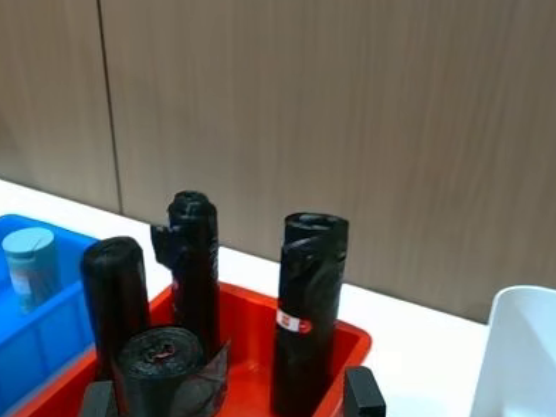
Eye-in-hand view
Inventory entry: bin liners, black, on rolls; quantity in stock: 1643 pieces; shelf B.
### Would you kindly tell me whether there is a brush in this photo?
No, there isn't.

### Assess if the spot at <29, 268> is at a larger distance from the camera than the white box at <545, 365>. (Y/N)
Y

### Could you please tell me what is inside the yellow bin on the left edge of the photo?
The bin on the left is actually blue, and it holds a small tub with a pale blue lid.

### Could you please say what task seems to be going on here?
The gripper seems to be picking up or placing black rolls at a red bin.

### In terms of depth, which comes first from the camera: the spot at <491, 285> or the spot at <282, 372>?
The spot at <282, 372>

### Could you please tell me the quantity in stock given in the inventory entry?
1643 pieces

